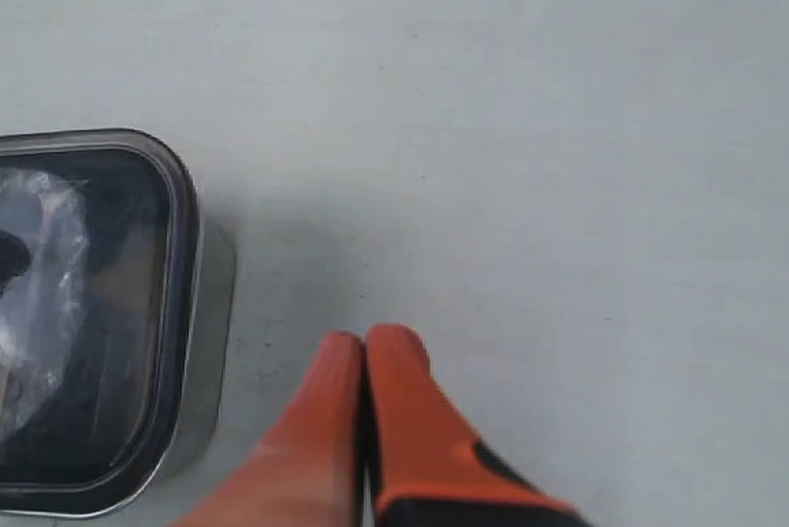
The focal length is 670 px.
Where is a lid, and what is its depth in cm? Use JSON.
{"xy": [104, 208], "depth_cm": 29.2}
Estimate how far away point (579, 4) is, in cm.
36.6
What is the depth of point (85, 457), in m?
0.260
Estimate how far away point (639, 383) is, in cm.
29.6
